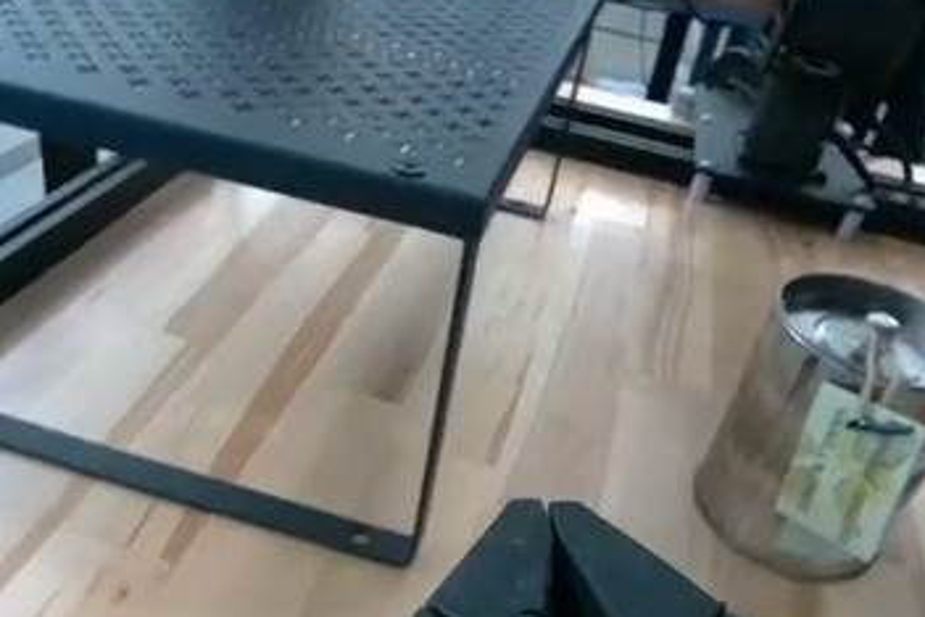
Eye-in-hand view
> Report the depth value at the paper tag. [millimetres] No need to be exact.
286 mm.
> Measure the width of the paper tag from the image. [millimetres] No need to be exact.
40 mm.
